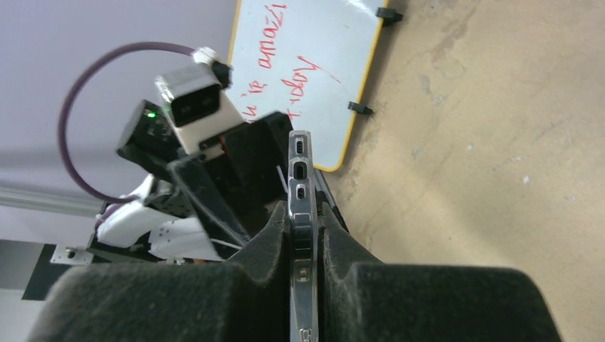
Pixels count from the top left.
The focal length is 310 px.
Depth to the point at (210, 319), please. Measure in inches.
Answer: 1.2 in or so.
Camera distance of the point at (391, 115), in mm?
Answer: Maybe 469 mm.
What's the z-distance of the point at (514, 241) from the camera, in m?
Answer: Somewhere near 0.258 m.
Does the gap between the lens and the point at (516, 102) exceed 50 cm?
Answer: no
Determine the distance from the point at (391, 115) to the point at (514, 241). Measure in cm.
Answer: 26.2 cm or so.
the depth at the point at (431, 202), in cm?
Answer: Roughly 35.7 cm from the viewpoint.
